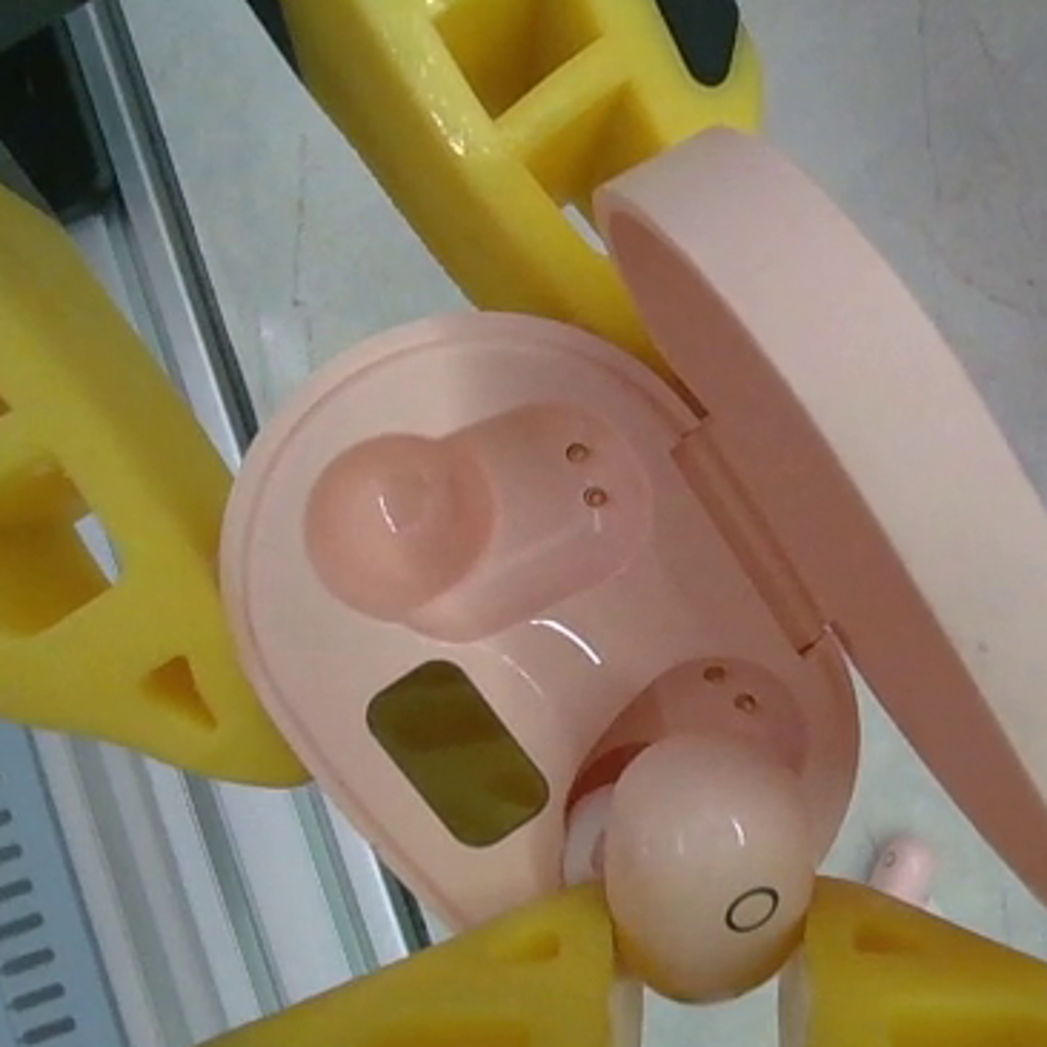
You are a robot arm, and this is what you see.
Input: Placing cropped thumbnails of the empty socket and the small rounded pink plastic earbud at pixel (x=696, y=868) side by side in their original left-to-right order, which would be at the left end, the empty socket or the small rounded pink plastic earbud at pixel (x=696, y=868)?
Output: the empty socket
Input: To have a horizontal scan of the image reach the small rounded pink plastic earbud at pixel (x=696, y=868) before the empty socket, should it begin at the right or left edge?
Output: right
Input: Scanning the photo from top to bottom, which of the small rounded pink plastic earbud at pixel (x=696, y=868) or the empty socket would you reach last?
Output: the small rounded pink plastic earbud
